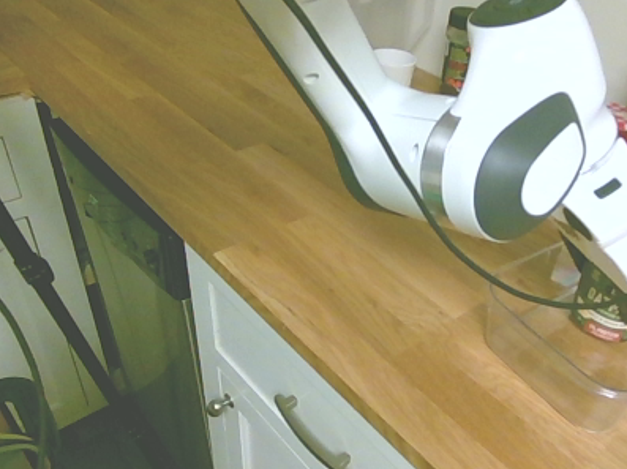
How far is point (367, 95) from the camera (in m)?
0.447
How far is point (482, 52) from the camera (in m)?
0.409
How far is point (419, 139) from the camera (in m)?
0.424
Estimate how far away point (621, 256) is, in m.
0.472
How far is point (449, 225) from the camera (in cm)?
43.5
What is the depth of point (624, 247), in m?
0.472
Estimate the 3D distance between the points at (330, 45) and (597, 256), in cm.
29.4
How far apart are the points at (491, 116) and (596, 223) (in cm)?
13.1
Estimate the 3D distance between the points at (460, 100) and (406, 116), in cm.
4.6
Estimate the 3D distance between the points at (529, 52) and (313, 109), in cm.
15.4
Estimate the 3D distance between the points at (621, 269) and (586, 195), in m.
0.063
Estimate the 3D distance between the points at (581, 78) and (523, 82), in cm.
5.3
